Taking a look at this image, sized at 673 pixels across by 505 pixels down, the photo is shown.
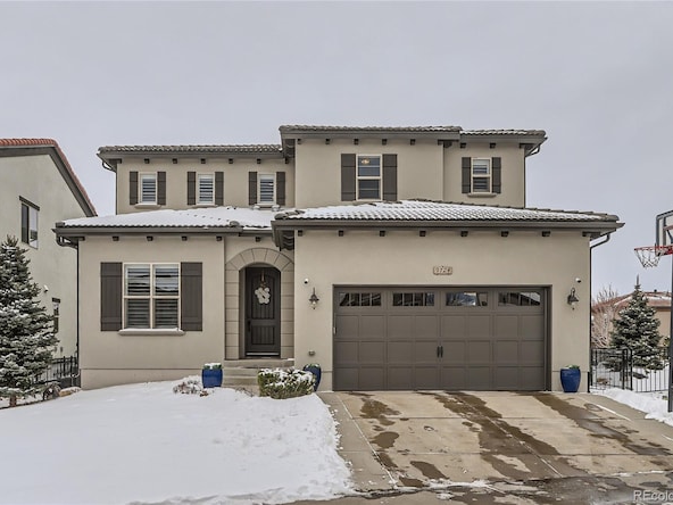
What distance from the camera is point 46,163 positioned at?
19679 millimetres

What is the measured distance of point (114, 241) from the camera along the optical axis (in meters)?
12.9

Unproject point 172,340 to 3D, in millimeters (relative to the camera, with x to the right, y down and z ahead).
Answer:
(-4441, 2382, 12731)

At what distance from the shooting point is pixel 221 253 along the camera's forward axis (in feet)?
42.8

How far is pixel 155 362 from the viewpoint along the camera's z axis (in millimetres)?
12683

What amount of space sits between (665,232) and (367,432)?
7634 mm

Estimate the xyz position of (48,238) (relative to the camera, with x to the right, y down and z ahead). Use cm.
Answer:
(-1209, -60, 1984)

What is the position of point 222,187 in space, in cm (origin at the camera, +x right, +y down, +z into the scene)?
(-410, -235, 1686)

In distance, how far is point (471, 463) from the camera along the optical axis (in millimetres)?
6691

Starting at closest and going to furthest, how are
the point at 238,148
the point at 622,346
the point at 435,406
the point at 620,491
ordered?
the point at 620,491 < the point at 435,406 < the point at 238,148 < the point at 622,346

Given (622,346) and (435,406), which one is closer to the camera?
(435,406)

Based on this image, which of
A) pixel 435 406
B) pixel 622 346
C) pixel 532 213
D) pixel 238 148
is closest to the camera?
pixel 435 406

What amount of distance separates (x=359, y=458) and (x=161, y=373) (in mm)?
7759

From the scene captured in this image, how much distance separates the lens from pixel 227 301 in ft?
43.1

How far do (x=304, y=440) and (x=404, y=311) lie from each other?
4798 mm

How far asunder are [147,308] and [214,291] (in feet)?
6.03

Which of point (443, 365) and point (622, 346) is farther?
point (622, 346)

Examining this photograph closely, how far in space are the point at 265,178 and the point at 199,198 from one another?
8.11ft

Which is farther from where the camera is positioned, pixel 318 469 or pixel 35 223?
pixel 35 223

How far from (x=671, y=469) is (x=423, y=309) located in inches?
222

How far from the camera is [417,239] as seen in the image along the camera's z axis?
11.3 m

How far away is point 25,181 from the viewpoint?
58.9 ft

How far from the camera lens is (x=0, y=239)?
15.8m
